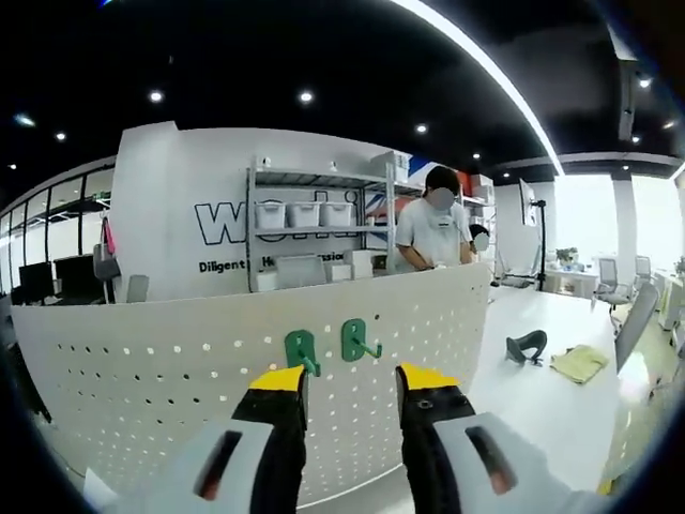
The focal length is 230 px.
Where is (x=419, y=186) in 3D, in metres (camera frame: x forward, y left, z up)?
(2.660, -0.904, 0.956)

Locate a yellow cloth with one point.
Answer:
(579,363)

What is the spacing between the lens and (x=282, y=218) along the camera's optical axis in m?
1.988

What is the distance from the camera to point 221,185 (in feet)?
6.918

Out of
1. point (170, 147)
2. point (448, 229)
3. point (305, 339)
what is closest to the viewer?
point (305, 339)

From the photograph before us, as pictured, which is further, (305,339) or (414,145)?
(414,145)

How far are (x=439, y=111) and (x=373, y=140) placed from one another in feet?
3.633

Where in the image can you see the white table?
(546, 407)

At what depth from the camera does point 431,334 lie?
10.26 inches

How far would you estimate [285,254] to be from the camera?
2517mm

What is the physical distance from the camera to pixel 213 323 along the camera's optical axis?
14.2 cm

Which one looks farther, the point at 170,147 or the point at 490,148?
the point at 490,148

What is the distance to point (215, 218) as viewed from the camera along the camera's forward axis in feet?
6.971

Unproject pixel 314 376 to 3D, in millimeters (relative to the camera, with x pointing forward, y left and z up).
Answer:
(186, 30, -103)

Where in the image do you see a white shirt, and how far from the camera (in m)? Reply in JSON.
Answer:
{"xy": [432, 227], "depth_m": 1.404}

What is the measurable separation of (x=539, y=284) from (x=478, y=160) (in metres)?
3.329

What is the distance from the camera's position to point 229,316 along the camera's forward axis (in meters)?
0.148

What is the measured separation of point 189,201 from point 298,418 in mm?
2610

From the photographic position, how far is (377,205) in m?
3.117

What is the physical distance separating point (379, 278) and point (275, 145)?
2733mm
